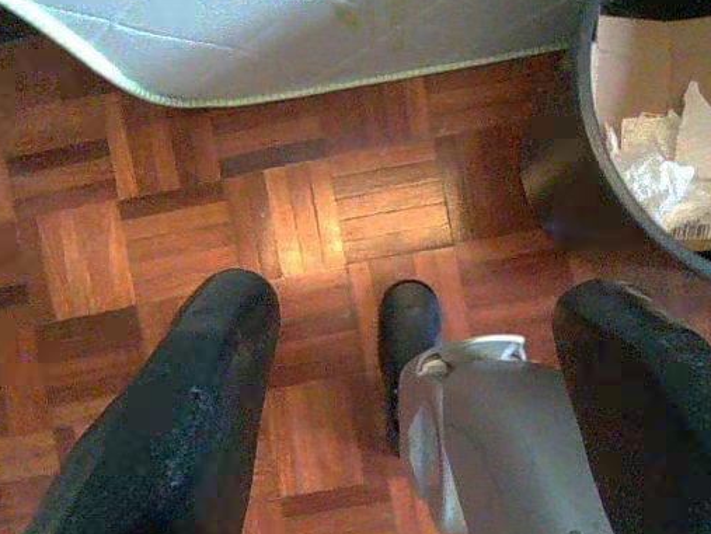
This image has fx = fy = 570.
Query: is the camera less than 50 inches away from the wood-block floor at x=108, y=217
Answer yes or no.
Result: yes
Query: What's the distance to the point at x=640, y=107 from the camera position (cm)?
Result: It's roughly 45.7 centimeters from the lens.
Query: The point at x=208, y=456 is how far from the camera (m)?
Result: It's about 0.064 meters away.
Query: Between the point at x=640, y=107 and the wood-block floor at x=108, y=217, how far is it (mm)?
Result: Looks like 549 millimeters.
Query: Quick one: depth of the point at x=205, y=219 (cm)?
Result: Approximately 64.4 centimeters.
